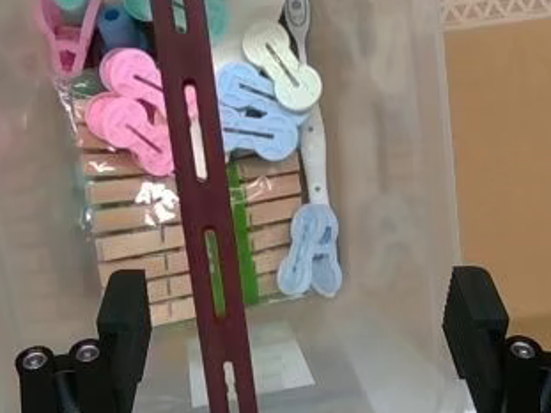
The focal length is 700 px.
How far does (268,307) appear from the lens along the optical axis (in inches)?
17.19

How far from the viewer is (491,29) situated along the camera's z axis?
0.42 m

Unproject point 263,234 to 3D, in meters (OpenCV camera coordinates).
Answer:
(-0.008, 0.017, 0.411)

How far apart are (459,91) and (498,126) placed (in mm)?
34

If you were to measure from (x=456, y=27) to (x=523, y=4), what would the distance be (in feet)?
0.14

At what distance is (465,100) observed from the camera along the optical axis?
0.43 meters

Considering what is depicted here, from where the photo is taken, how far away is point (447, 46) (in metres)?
0.42

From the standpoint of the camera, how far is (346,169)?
16.73 inches

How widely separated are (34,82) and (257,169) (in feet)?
0.43

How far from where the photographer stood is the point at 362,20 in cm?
40.9

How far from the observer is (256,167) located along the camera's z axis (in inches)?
15.72

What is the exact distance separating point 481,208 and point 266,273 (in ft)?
0.47

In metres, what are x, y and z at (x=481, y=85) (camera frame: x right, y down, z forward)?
(0.124, -0.073, 0.426)

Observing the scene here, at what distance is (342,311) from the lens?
441 millimetres

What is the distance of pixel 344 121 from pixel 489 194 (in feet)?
0.34

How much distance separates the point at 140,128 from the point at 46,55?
80 millimetres

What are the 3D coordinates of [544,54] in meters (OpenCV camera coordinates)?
(0.162, -0.092, 0.426)

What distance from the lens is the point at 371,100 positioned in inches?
16.54
